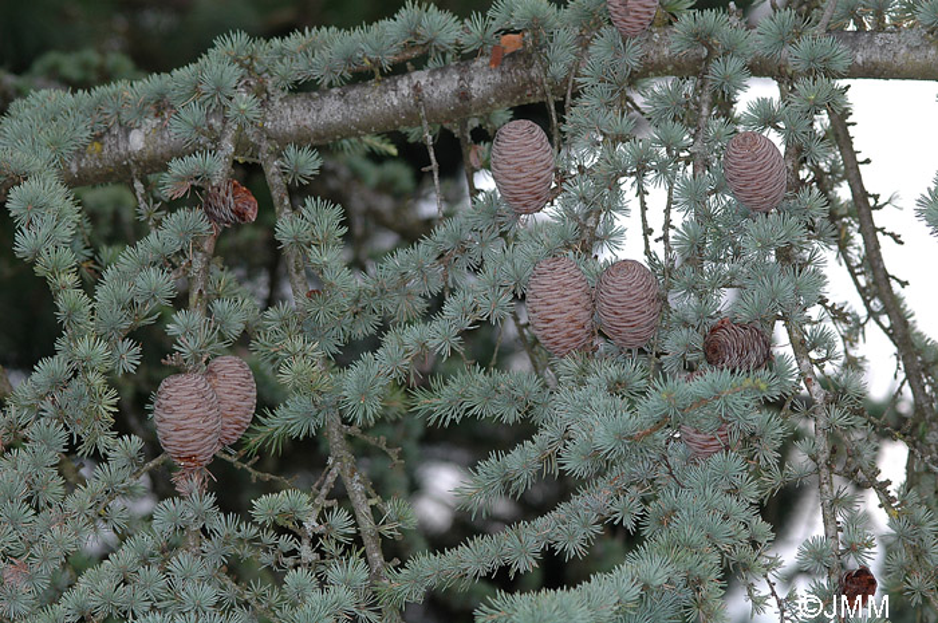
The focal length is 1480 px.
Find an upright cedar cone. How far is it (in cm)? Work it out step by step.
Pixel: (560, 306)
Edges: (552, 257), (567, 353)
Apparent size = sqrt((567 - 552)^2 + (353 - 257)^2) = 97 px
True size: about 7.2 cm
Depth = focal length * true size / apparent size = 1480 * 7.2 / 97 = 109.9 cm
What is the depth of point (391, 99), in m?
1.332
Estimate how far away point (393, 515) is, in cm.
115.2
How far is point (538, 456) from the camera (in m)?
1.083
